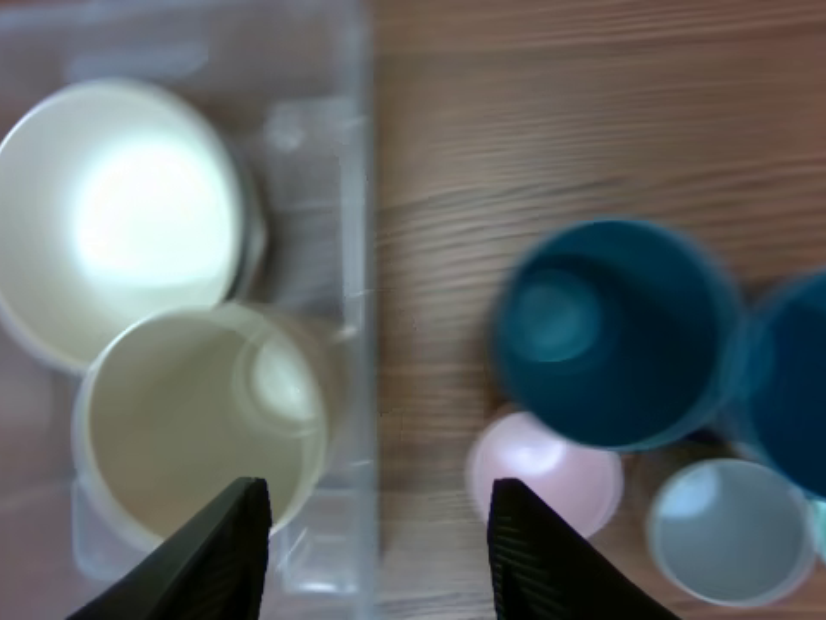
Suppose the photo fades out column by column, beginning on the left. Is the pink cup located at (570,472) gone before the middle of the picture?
no
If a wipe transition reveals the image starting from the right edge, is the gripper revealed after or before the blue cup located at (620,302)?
after
